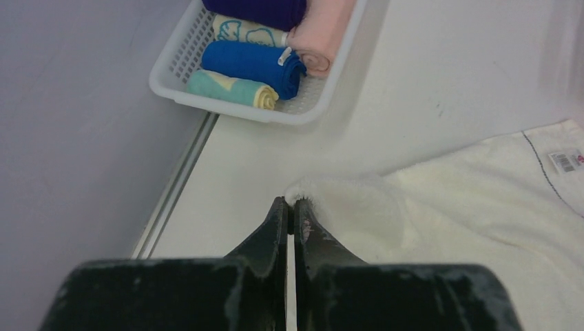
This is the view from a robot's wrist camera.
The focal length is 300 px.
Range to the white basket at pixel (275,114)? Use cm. around 35.1 centimeters
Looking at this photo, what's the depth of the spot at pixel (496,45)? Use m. around 0.453 meters
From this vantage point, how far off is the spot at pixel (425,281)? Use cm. around 3.3 centimeters
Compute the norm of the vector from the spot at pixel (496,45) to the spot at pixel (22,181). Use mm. around 641 millimeters
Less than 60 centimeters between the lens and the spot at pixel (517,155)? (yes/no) yes
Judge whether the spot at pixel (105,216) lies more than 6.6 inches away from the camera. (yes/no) yes
